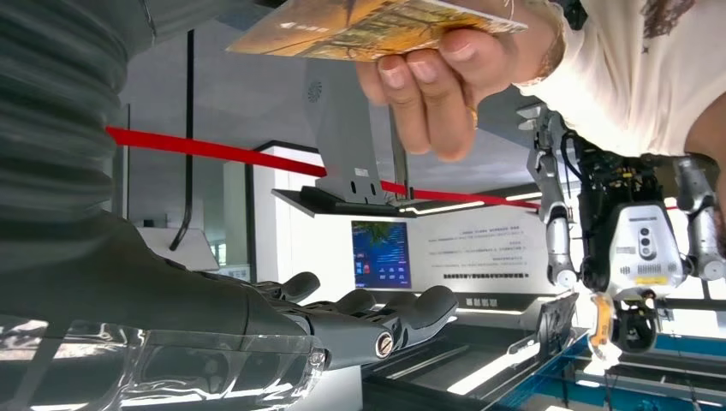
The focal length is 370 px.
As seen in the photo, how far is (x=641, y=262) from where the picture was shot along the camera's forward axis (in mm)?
1494

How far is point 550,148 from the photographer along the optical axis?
174.6 centimetres

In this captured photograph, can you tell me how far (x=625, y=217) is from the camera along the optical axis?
1.53 meters

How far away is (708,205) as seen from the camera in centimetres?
154.2

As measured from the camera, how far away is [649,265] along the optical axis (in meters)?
1.49

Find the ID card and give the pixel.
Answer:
(368, 24)

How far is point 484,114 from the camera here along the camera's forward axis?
3.32 meters

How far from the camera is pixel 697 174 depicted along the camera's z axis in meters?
1.58

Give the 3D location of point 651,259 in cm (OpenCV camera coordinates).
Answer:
(118.1, 19.9, 148.8)

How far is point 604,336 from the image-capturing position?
5.242 ft
